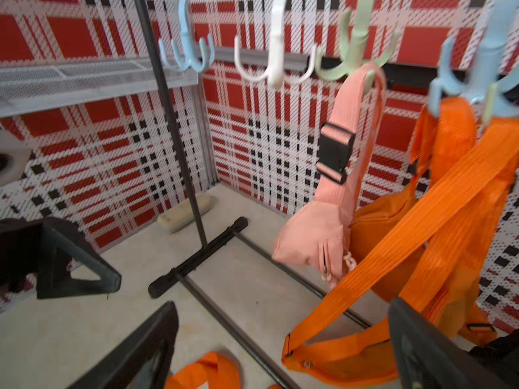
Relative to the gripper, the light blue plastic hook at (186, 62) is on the left.
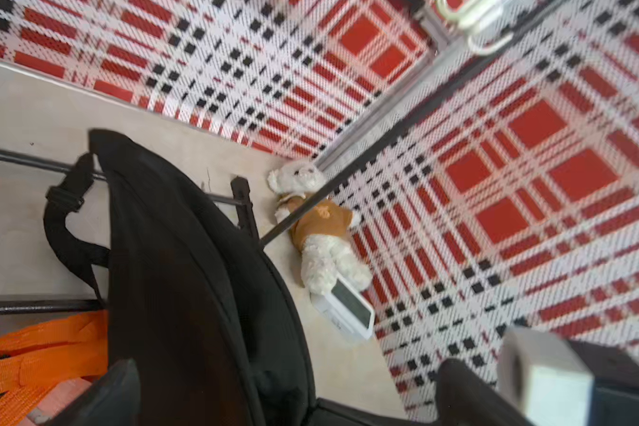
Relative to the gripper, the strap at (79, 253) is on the left.
